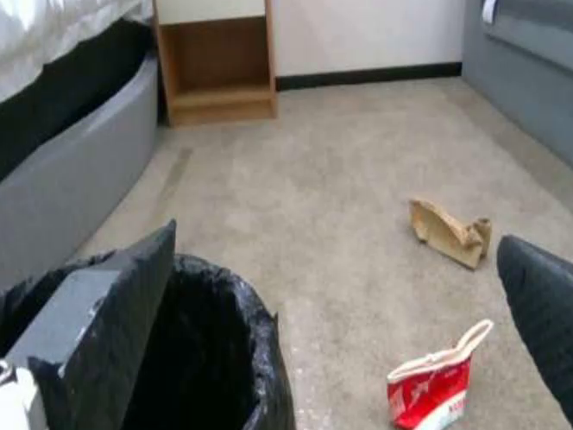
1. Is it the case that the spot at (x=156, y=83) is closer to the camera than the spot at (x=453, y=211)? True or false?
False
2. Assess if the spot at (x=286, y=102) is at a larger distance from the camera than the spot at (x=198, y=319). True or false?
True
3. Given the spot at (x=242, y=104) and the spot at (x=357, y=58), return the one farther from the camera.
The spot at (x=357, y=58)
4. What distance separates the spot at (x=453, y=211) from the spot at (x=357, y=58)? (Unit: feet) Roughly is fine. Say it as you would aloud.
Three feet
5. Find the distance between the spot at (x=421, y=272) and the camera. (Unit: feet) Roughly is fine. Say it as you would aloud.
Three feet
